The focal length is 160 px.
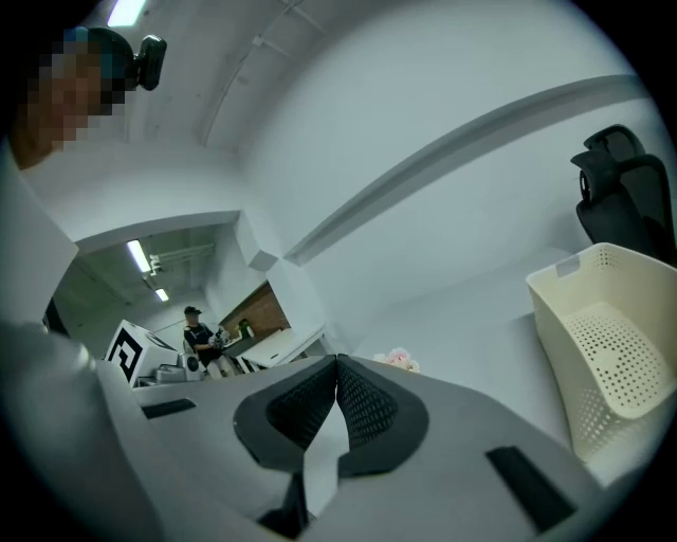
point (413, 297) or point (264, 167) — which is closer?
point (413, 297)

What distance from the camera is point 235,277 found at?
2.504 m

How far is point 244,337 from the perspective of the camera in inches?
114.47

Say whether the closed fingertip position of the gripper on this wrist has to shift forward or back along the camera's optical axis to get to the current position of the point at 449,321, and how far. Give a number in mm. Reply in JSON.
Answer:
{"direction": "forward", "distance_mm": 422}

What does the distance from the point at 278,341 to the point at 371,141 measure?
180.4 centimetres

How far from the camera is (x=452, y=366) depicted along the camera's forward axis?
1.071ft

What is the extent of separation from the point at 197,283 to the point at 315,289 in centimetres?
496.2

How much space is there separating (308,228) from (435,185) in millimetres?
941

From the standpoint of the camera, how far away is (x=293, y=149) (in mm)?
1109

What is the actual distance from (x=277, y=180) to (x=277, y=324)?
1954mm

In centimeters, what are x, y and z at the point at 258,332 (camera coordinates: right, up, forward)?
(-143.3, -108.5, 261.8)

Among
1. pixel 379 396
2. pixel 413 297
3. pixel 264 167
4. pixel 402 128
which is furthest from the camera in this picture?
pixel 264 167

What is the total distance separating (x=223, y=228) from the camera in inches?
92.71

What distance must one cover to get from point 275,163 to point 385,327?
1598mm

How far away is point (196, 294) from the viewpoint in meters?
4.163

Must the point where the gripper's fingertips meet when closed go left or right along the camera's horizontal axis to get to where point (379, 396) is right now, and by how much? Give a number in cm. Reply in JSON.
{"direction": "right", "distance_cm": 2.6}

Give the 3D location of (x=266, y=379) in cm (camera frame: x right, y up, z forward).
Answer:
(-3.7, -5.5, 6.9)

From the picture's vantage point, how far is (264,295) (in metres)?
2.276

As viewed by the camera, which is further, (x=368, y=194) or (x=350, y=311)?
(x=350, y=311)

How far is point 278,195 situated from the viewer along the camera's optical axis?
132.5 cm

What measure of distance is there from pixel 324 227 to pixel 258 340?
177.8 cm

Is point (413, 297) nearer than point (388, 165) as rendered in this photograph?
No

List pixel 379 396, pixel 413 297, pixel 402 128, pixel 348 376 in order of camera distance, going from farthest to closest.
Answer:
1. pixel 413 297
2. pixel 402 128
3. pixel 348 376
4. pixel 379 396

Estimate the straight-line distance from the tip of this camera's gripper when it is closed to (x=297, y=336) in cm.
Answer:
141.7

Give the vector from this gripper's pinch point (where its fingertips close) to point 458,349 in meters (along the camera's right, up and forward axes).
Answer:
(0.350, -0.167, 0.261)

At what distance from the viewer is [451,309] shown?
59.5cm

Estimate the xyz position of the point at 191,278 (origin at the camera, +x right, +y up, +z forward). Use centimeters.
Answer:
(-448.8, -18.7, 390.9)
